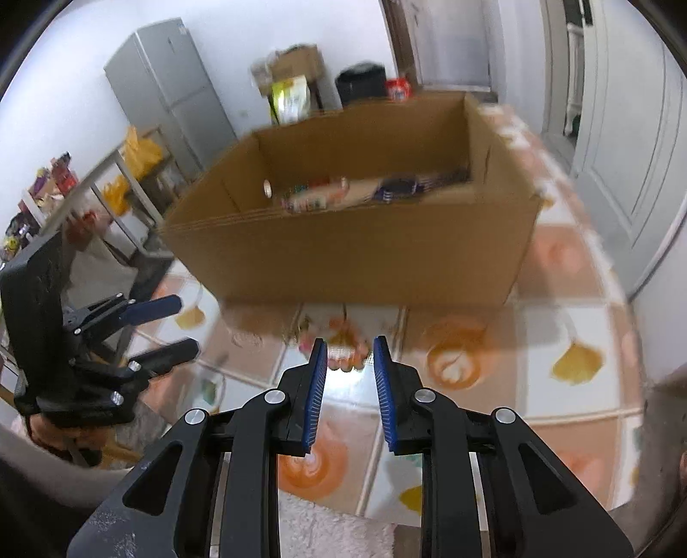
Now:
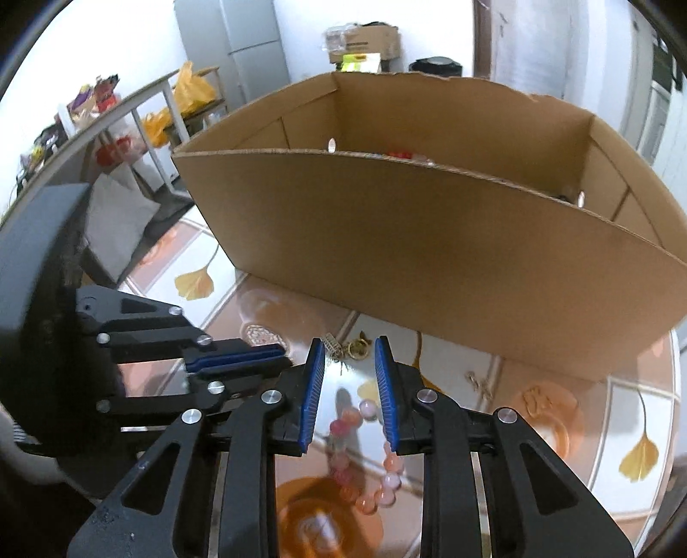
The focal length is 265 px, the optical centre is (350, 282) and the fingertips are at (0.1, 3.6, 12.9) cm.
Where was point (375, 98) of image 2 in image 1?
[290, 144]
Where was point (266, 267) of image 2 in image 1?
[239, 292]
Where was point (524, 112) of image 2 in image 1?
[409, 118]
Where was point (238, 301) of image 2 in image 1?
[224, 320]
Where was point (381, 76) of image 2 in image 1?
[291, 127]
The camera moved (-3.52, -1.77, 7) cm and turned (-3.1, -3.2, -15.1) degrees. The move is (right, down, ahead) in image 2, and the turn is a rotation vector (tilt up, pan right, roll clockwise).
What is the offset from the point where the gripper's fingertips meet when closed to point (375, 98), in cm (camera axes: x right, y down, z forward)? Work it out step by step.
In image 1: (290, 144)
Lens distortion: too large to triangulate
Depth ≈ 22.7 cm
Right of the camera ≈ 2.6 cm
Down from the camera ≈ -19.2 cm
From the fingertips = (right, down, depth) - fingertips = (2.6, -19.2, 22.7) - (0.1, 3.6, 12.9) = (2.5, -22.8, 9.8) cm
Would closing now pinch that exact spot? no
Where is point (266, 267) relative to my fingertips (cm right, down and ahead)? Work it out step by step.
In image 1: (239, 292)
Lens distortion: too large to triangulate
Depth ≈ 16.0 cm
Right of the camera ≈ -5.3 cm
Down from the camera ≈ -1.0 cm
From the fingertips = (right, down, depth) - fingertips = (-5.3, -1.0, 16.0) - (0.1, 3.6, 12.9) = (-5.4, -4.6, 3.1) cm
Would closing now pinch that exact spot? no
